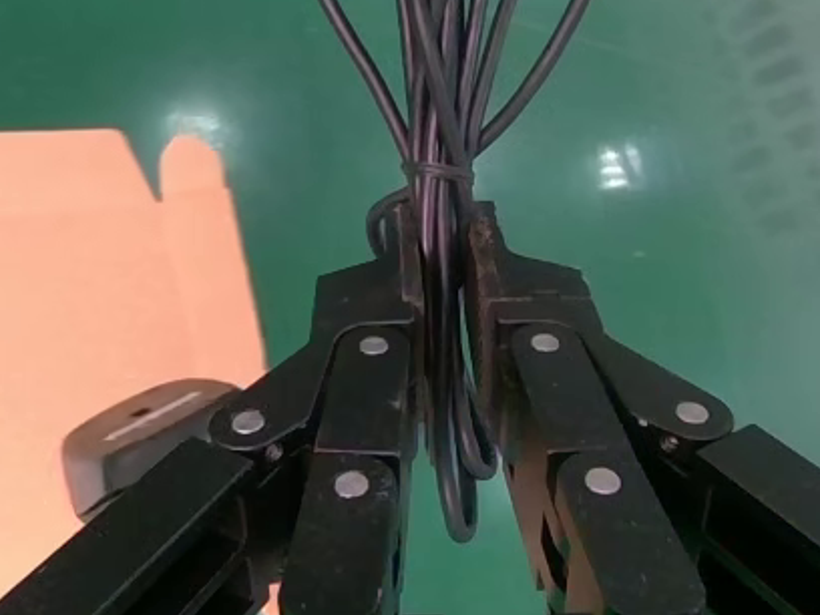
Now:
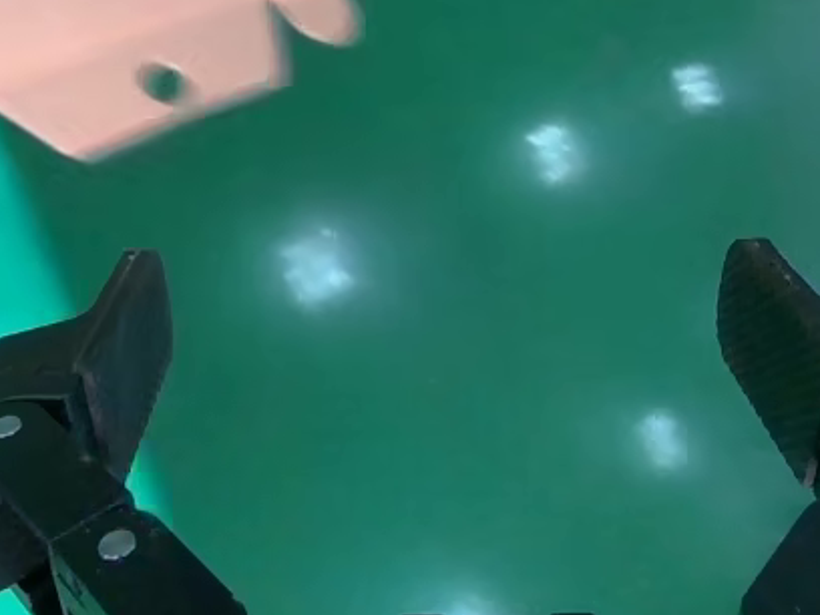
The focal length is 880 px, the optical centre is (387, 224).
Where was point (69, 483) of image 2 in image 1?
on the gripper
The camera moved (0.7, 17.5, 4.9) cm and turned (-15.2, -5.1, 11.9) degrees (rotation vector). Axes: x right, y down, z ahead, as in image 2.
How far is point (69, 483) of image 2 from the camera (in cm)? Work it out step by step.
Same point in image 1: it moves with the camera, so can't triangulate
Depth by eye ≈ 9.1 cm
